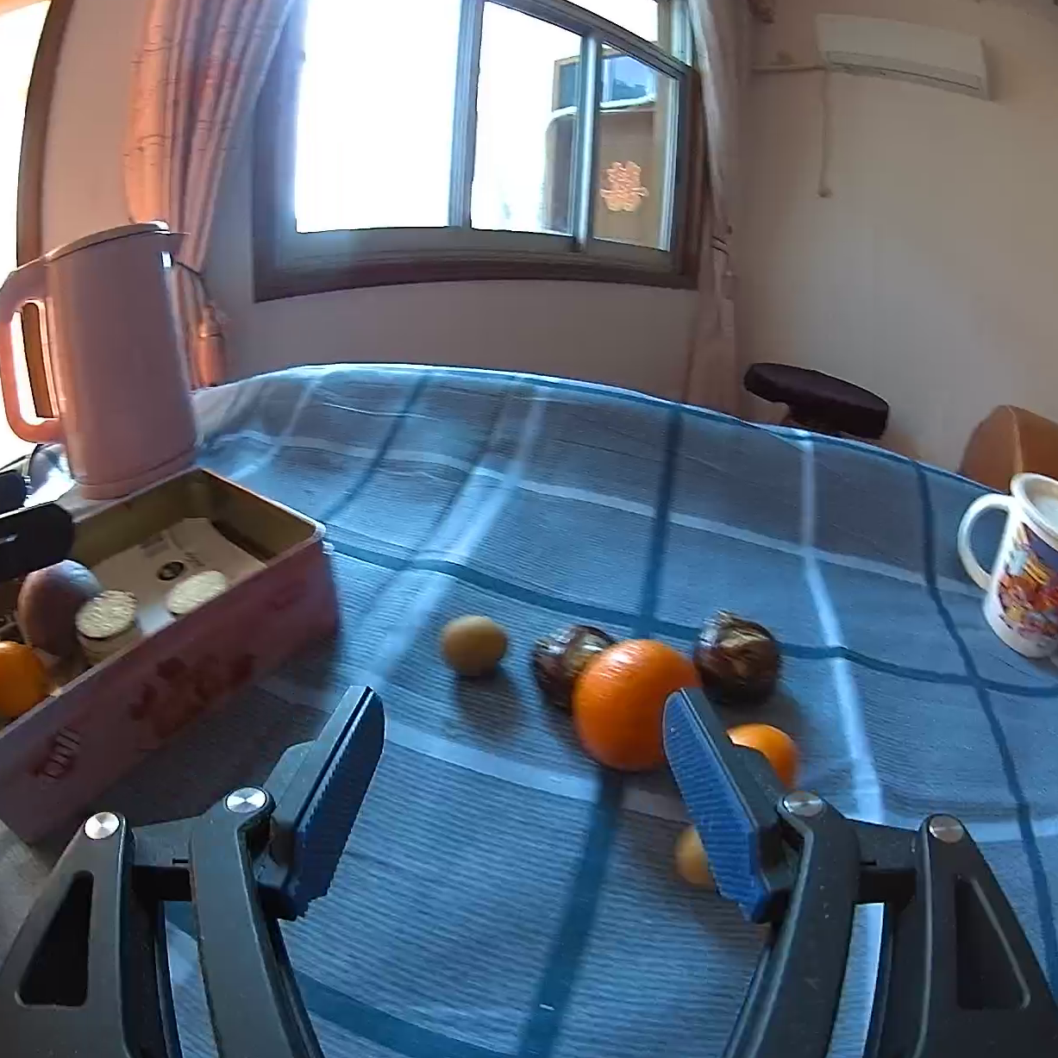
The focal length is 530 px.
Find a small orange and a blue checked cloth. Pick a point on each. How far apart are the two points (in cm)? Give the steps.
Small orange: pixel (622, 692), depth ≈ 17.0 cm
Blue checked cloth: pixel (507, 922), depth ≈ 13.2 cm
Difference across the image ≈ 7.5 cm
Depth difference = 17.0 − 13.2 = 3.8 cm
Straight-line distance = √(difference across the image² + depth difference²) = √(7.5² + 3.8²) = 8.4 cm
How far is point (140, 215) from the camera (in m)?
0.672
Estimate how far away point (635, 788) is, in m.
0.176
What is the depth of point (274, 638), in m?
0.212
